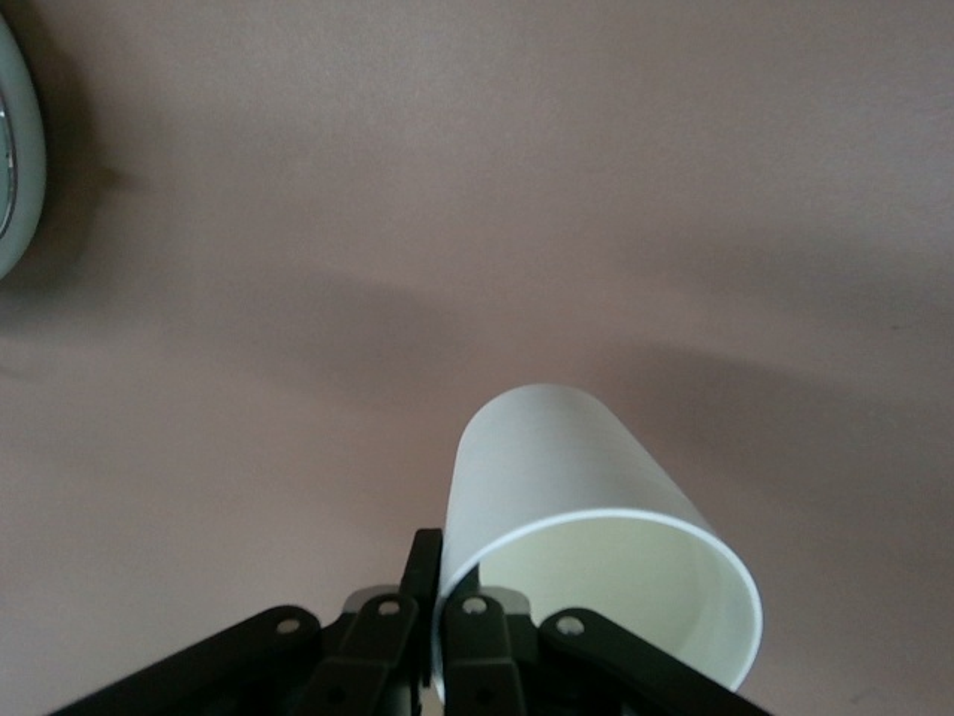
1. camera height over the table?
12.9 inches
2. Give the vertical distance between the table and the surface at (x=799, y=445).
0.0 inches
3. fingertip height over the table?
7.8 inches
